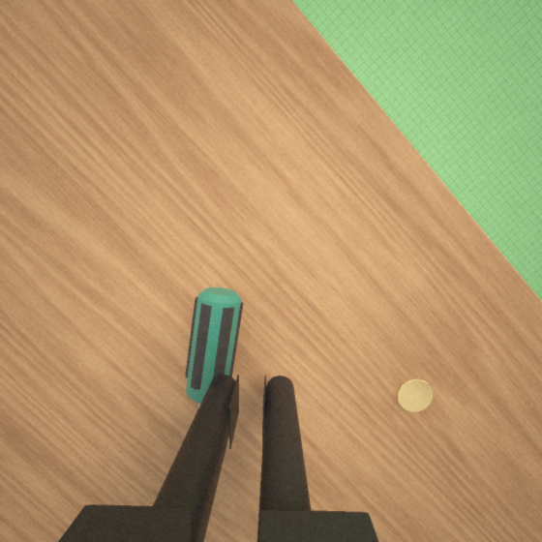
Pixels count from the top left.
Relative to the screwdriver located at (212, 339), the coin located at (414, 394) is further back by 0.024 m.
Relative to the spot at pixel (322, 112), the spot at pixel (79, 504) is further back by 0.032 m.
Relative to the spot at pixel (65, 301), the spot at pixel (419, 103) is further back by 0.560 m.
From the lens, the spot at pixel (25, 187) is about 0.126 m away.
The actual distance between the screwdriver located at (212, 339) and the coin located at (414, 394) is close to 0.120 m.
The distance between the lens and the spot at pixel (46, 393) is 0.141 m.
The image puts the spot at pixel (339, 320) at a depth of 0.132 m.
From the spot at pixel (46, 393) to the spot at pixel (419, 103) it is 0.985 m.
